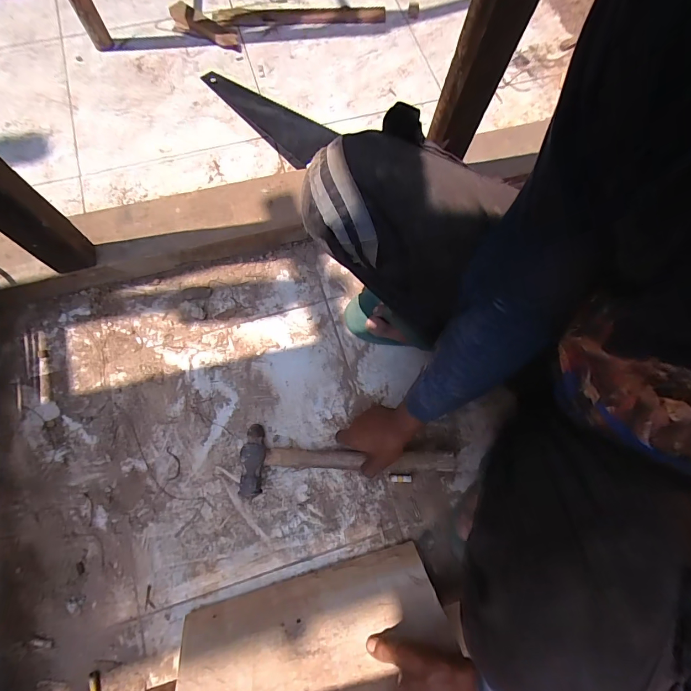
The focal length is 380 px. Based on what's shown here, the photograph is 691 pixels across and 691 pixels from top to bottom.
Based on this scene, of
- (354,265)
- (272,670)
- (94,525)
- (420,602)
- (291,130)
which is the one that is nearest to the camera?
(354,265)

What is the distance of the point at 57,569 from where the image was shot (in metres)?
0.552

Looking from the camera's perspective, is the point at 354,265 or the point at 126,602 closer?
the point at 354,265

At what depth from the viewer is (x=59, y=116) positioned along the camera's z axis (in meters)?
0.784

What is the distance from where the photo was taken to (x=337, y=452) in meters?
0.600

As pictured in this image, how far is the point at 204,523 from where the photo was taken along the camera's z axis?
0.583 meters

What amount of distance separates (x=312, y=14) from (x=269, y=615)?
1.255m

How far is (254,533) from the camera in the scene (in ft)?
1.914

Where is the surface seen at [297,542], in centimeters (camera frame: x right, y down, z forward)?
(-7.4, 30.1, 58.2)

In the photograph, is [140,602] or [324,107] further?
[324,107]

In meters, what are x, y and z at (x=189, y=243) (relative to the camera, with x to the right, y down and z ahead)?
(-0.278, -0.181, 0.660)

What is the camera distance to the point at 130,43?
0.864m

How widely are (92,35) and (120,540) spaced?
1.053 meters

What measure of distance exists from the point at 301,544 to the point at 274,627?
10.6 centimetres

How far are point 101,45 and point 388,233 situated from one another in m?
0.966

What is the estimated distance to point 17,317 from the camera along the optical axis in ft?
2.131

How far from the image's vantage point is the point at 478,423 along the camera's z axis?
0.657 metres

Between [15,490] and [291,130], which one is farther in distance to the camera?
[291,130]

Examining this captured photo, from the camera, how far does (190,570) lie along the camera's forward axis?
56.4cm

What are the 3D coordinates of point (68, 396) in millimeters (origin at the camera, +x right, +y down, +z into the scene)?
(-469, 85, 625)

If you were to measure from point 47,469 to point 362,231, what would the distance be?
0.623 meters

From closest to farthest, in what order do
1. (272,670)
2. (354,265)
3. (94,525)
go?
(354,265)
(272,670)
(94,525)

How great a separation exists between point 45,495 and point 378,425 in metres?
0.530
